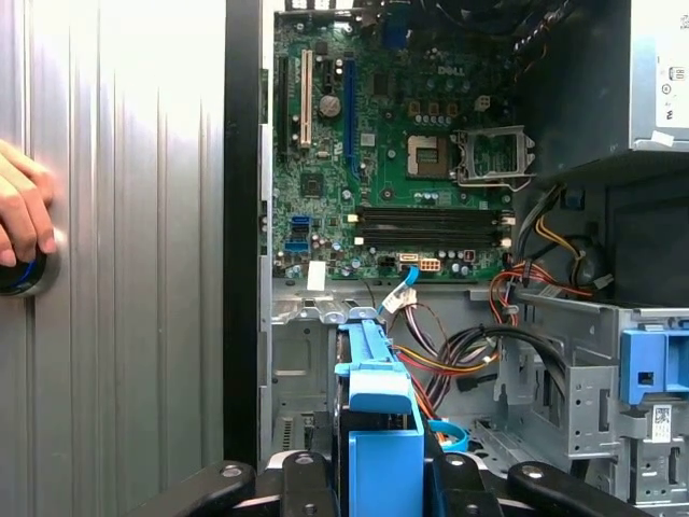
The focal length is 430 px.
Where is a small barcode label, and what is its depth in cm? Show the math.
Location: (659, 419)
Opposite edges: (661, 405), (661, 442)
Span in pixels = 442 - 405 = 37 px
Physical span ≈ 2.5 cm
Depth = focal length * physical span / span in pixels = 430 * 2.5 / 37 = 29.1 cm
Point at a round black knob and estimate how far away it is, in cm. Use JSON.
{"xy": [25, 279], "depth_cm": 36.7}
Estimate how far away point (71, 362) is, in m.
0.40
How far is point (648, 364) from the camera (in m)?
0.27
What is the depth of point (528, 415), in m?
0.39
